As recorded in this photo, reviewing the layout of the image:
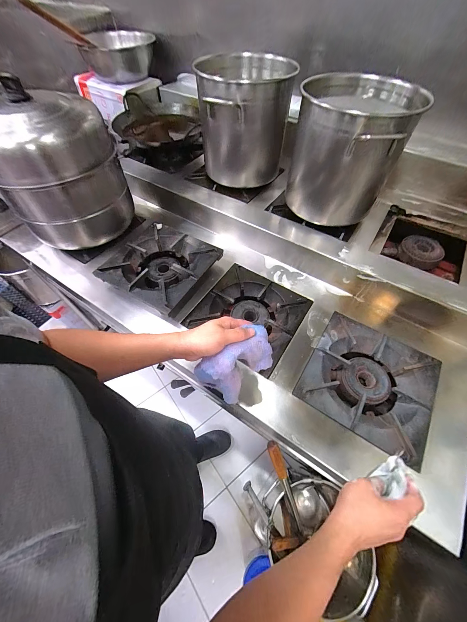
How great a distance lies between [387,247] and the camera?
847 millimetres

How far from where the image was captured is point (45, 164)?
25.69 inches

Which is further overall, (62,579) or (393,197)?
(393,197)

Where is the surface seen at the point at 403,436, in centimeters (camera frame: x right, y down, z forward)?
(37.8, 28.0, 53.7)

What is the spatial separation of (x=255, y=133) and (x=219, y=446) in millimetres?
1413

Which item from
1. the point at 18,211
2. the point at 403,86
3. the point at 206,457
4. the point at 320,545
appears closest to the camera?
the point at 320,545

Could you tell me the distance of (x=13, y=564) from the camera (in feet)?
0.402

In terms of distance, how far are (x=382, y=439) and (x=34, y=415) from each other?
0.642 meters

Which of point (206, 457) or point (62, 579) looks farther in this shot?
point (206, 457)

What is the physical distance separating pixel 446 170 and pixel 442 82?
283mm

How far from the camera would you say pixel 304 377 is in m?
0.634

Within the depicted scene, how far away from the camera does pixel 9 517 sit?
0.419ft

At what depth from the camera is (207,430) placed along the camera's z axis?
4.309ft

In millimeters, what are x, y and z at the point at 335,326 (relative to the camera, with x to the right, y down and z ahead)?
(305, 47, 717)

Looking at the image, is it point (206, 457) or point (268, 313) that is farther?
point (206, 457)

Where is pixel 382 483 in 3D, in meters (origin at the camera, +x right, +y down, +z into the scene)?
(0.227, 0.263, 0.368)

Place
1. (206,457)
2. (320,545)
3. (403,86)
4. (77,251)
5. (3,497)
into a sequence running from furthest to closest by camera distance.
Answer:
(206,457)
(77,251)
(403,86)
(320,545)
(3,497)

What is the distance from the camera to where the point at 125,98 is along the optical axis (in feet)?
3.704

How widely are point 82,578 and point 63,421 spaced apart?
9.6 cm

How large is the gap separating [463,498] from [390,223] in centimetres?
79.5

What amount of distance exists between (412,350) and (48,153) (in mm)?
1122

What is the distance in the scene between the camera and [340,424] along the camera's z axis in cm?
57.1

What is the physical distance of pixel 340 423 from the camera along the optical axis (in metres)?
0.571
